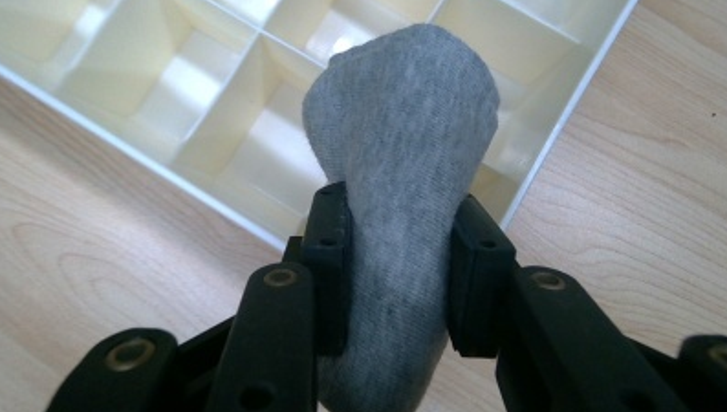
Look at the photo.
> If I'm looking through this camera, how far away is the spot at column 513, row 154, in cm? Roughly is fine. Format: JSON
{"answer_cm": 16}
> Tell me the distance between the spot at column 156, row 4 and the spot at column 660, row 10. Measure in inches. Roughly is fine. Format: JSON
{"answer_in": 10}
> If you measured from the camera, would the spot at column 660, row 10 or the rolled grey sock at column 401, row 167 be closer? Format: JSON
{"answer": "rolled grey sock at column 401, row 167"}
